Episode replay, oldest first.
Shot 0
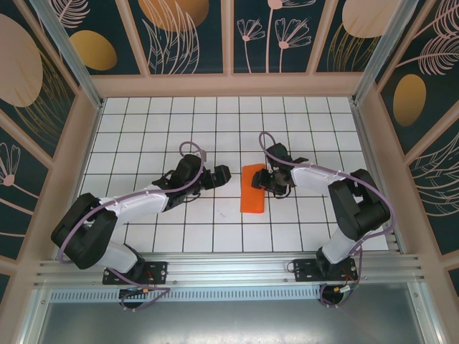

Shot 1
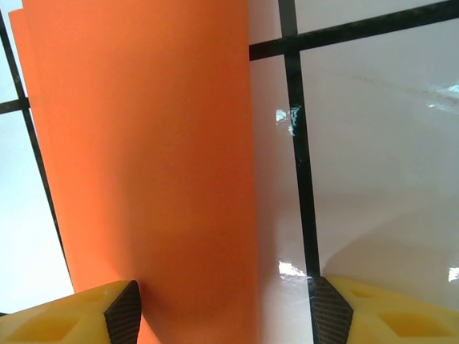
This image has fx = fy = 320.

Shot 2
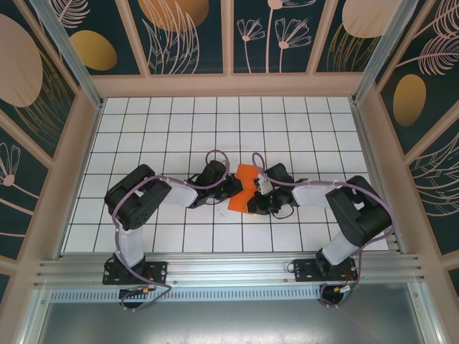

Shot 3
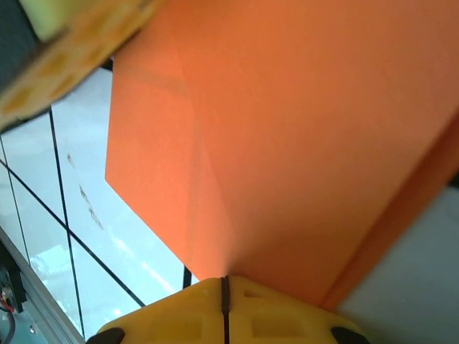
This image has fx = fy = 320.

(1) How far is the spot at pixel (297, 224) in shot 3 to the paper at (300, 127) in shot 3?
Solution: 0.022 m.
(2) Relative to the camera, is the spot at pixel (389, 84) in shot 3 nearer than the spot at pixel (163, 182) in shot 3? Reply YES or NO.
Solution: YES.
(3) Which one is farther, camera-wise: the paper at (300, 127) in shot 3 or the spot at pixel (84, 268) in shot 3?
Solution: The spot at pixel (84, 268) in shot 3.
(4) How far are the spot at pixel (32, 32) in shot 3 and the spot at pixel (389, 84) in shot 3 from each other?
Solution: 0.054 m.
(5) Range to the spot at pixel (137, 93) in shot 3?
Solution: 0.098 m.
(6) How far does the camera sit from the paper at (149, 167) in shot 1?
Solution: 0.094 m.
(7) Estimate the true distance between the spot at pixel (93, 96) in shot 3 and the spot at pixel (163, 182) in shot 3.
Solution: 0.045 m.
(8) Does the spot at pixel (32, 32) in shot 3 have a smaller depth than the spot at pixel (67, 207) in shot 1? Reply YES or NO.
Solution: YES.
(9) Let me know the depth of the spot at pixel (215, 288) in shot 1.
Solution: 0.097 m.
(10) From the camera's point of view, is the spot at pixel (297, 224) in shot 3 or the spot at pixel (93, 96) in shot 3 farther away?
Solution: The spot at pixel (93, 96) in shot 3.
